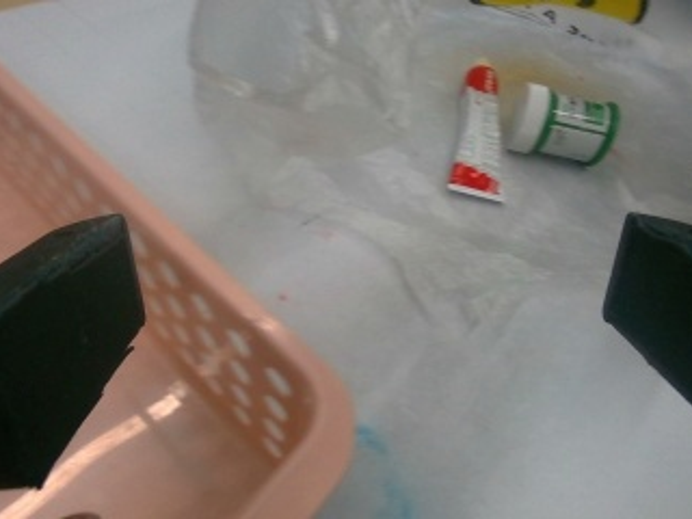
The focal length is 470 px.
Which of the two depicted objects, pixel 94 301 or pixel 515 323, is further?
pixel 515 323

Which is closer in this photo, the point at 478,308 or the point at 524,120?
the point at 478,308

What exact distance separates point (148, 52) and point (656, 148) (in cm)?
35.1

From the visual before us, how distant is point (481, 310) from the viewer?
22.0cm

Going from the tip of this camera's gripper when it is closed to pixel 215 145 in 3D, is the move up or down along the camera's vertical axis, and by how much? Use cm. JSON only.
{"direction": "up", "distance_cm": 6.0}

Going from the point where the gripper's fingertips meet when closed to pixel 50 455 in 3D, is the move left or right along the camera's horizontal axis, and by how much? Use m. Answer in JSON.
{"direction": "left", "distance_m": 0.045}

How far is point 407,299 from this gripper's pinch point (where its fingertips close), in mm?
117

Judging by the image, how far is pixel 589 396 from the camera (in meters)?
0.199

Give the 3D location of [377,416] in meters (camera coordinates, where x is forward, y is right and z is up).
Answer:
(0.185, 0.012, -0.062)

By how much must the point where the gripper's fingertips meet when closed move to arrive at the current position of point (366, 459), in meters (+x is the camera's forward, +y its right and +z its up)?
(0.067, 0.002, -0.079)

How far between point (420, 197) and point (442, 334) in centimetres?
8.4

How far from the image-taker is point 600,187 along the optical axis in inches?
11.19

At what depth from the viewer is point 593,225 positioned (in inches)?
10.35

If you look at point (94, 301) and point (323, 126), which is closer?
point (94, 301)

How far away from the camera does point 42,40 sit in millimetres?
315

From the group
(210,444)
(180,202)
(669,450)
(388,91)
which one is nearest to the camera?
(210,444)

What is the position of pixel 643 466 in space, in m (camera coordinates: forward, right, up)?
(0.183, 0.118, -0.082)

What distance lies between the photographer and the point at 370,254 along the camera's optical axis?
234 mm

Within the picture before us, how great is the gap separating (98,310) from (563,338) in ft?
0.663

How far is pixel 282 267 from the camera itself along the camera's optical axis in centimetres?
22.4

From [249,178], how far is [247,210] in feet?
0.076

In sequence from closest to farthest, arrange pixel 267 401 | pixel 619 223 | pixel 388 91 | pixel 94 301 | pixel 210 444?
pixel 94 301 < pixel 267 401 < pixel 210 444 < pixel 619 223 < pixel 388 91

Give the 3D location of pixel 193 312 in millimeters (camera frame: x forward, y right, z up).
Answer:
(133, -43, -15)

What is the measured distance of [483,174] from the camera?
269 millimetres

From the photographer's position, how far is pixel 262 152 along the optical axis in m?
0.267

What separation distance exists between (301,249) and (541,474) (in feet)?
0.462

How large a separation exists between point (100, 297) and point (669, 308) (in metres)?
0.087
